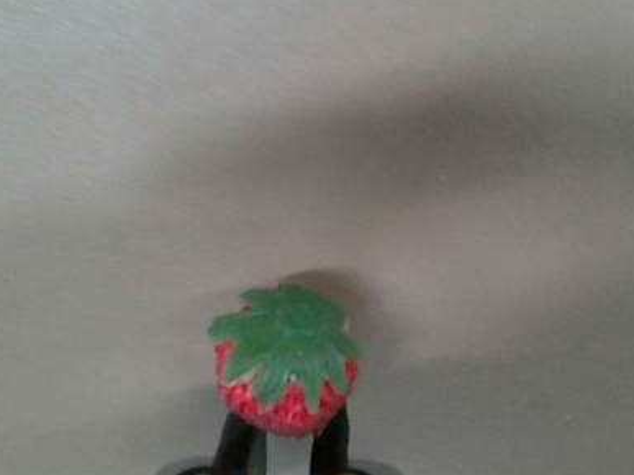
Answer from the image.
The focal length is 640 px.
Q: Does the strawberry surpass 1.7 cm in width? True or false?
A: true
